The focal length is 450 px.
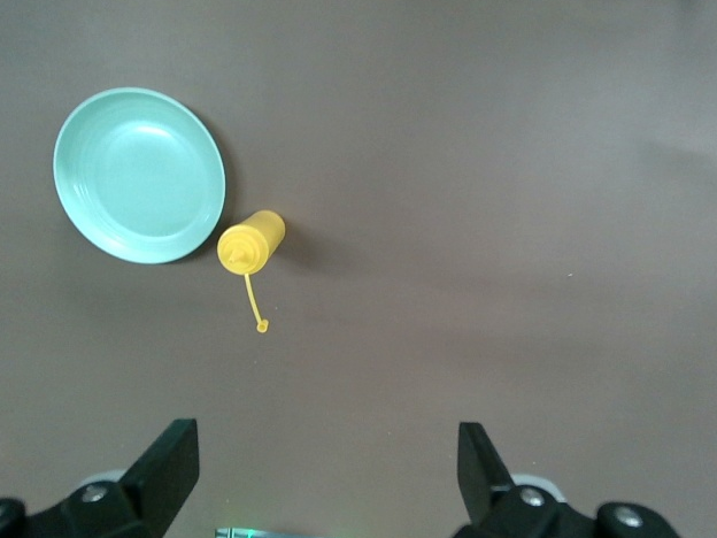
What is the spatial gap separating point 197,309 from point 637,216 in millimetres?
573

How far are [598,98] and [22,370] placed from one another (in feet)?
2.702

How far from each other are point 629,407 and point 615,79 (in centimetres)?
43.3

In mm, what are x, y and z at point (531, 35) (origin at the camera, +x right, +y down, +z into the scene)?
(195, -264, 497)

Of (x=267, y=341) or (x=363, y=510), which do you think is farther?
(x=363, y=510)

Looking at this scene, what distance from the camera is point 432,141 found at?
52.7cm

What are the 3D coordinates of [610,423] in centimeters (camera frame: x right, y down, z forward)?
(35.5, 21.8, 61.9)

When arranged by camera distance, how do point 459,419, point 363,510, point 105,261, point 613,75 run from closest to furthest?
point 613,75 → point 105,261 → point 459,419 → point 363,510

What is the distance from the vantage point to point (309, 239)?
558 millimetres

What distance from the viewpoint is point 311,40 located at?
0.502 m

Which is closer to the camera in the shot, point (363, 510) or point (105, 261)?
point (105, 261)

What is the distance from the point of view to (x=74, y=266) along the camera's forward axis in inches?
22.57

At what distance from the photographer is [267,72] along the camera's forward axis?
0.511m

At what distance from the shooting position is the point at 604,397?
1.996 feet

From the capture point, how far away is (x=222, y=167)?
51.7 cm

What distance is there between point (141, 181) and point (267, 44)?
0.222 m

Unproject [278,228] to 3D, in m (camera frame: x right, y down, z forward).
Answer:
(-0.092, -0.047, 0.515)

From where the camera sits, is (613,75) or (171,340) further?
(171,340)

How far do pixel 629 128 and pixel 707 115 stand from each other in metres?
0.090

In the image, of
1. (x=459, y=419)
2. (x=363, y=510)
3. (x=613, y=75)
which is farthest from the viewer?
(x=363, y=510)

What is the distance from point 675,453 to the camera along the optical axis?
629 mm

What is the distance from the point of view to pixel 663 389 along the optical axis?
60.4cm

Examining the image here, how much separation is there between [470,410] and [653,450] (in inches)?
10.79
